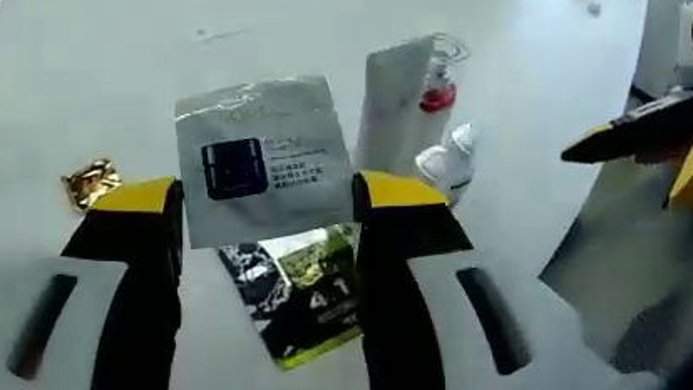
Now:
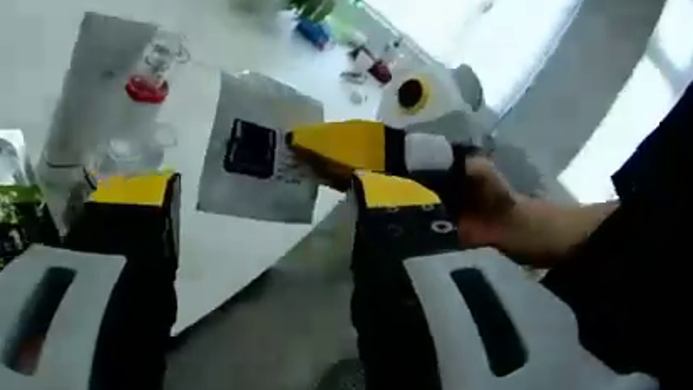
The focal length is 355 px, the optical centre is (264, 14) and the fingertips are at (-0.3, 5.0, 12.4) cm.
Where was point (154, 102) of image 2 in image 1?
[447, 106]
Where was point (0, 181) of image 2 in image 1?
[313, 239]
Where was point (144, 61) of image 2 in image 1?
[429, 73]
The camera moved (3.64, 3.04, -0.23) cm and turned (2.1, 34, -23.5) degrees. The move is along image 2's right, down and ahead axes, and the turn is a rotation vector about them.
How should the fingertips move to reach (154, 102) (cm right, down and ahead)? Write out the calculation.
Same point in image 1: (447, 106)
Lens distortion: too large to triangulate
Depth: about 27.5 cm
Right of the camera: about -9.0 cm
Down from the camera: about 7.2 cm
From the fingertips = (right, down, depth) - fingertips = (-9.0, 7.2, 27.5) - (-0.3, 5.0, 12.4) = (-8.7, 2.2, 15.1) cm
Between the fingers? no
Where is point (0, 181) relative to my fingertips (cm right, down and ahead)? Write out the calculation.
Same point in image 1: (313, 239)
Lens distortion: too large to triangulate
Depth: about 21.2 cm
Right of the camera: about -22.3 cm
Down from the camera: about 14.1 cm
From the fingertips = (right, down, depth) - fingertips = (-22.3, 14.1, 21.2) - (-0.3, 5.0, 12.4) = (-22.0, 9.1, 8.8) cm
Between the fingers? no
